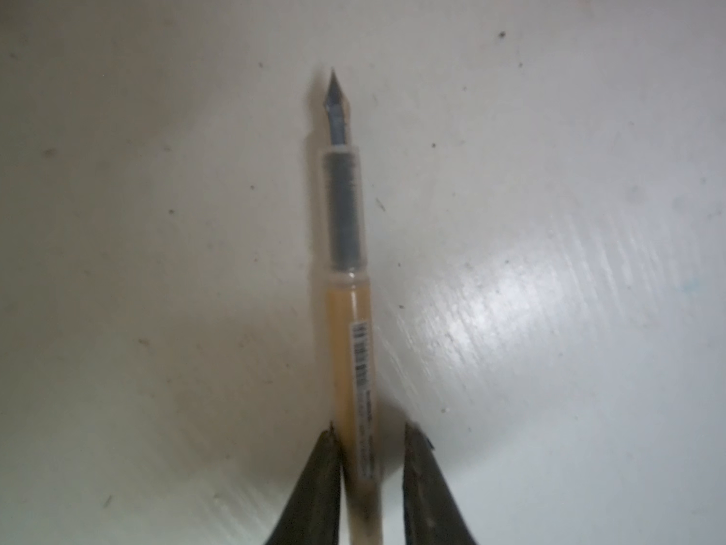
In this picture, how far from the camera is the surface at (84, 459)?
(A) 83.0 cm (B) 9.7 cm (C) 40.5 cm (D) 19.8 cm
B
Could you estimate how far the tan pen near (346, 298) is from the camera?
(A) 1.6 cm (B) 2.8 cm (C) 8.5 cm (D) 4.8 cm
C
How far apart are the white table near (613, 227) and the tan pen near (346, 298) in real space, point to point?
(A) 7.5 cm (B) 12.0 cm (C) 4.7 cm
A
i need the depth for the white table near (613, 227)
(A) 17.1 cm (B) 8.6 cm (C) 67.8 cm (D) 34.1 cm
B
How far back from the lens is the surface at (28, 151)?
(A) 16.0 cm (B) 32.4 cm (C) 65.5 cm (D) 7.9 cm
D
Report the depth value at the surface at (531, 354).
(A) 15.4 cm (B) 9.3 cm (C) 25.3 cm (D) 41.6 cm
B
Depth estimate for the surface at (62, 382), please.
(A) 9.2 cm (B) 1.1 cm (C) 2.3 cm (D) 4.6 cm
A
